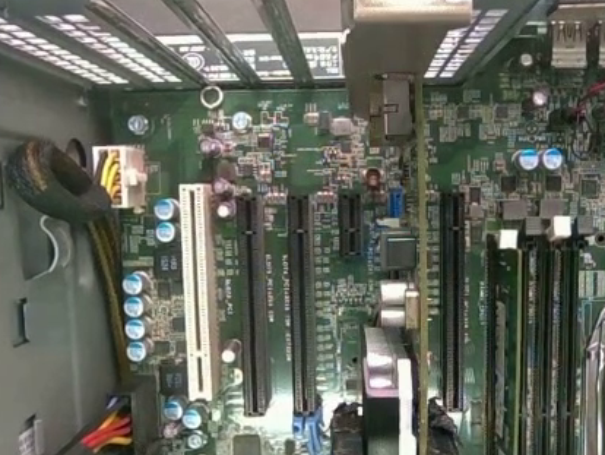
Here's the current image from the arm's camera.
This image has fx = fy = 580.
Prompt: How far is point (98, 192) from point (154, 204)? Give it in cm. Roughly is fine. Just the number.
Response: 4

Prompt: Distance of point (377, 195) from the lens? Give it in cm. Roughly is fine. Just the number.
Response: 23

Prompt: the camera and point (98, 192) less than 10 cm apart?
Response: no

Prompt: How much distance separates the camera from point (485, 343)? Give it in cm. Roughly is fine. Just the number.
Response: 23

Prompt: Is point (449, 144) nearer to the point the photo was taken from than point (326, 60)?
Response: no

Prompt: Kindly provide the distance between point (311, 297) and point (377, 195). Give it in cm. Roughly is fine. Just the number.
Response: 5

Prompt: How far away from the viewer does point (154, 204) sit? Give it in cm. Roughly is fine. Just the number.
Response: 24

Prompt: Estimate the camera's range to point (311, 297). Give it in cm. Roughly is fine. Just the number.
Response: 24

